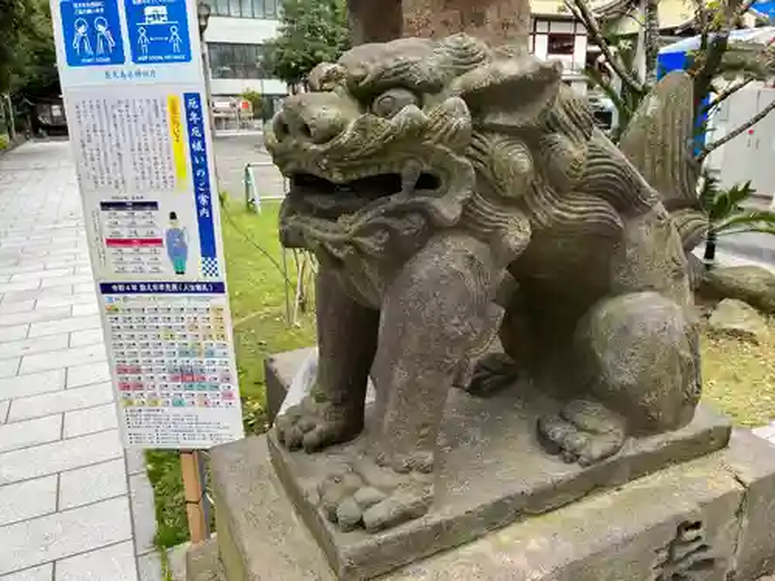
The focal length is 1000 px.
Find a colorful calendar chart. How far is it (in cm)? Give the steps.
Pixel: (172, 361)
Edges: (152, 282), (192, 446)
Apparent span = sqrt((192 - 152)^2 + (446 - 282)^2) = 169 px
Actual span: about 36.0 cm
Depth = focal length * actual span / apparent span = 1000 * 36.0 / 169 = 213.0 cm
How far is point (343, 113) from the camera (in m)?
1.465
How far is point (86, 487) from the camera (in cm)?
269.5
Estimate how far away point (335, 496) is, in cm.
157.9
